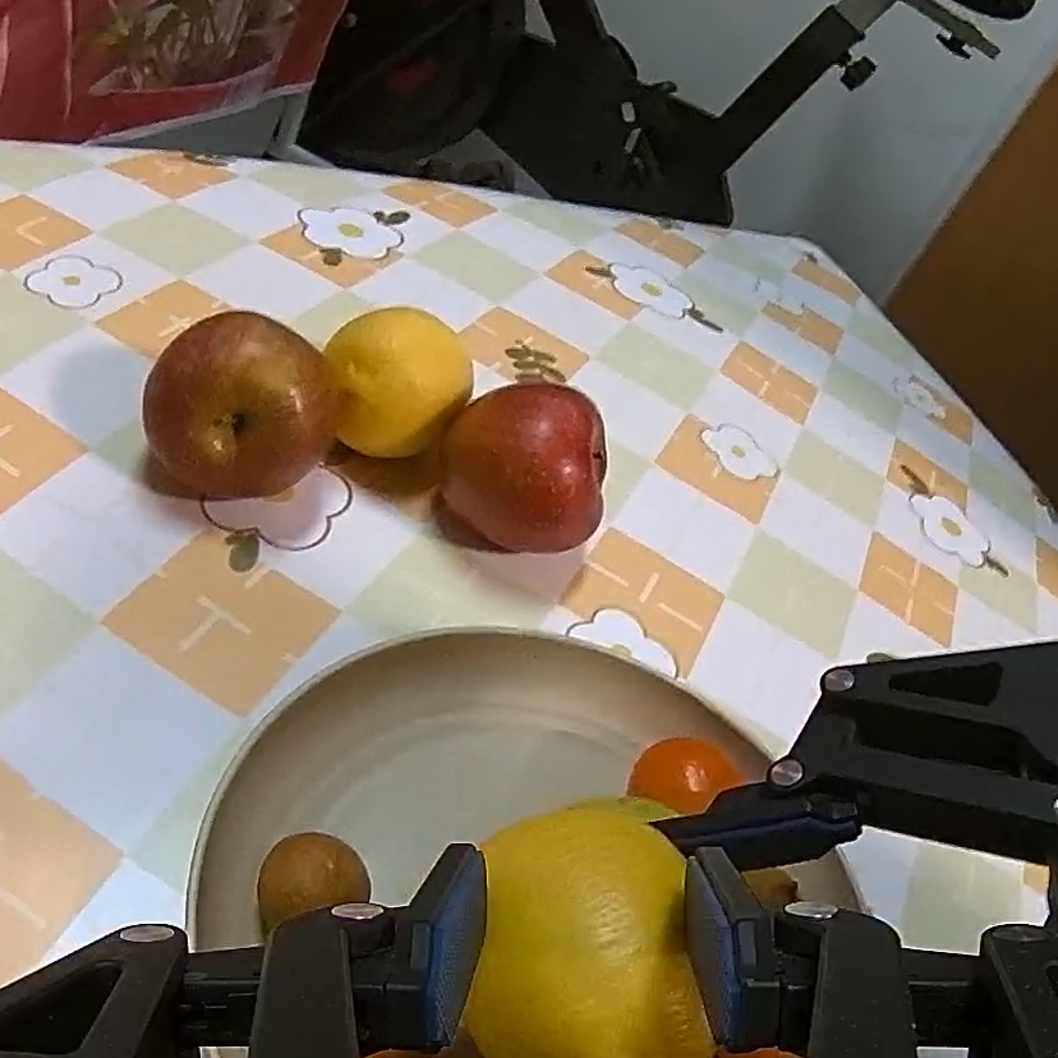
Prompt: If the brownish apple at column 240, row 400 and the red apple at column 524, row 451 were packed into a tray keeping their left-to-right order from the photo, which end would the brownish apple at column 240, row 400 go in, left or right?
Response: left

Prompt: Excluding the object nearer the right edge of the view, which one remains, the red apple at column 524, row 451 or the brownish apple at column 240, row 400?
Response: the brownish apple

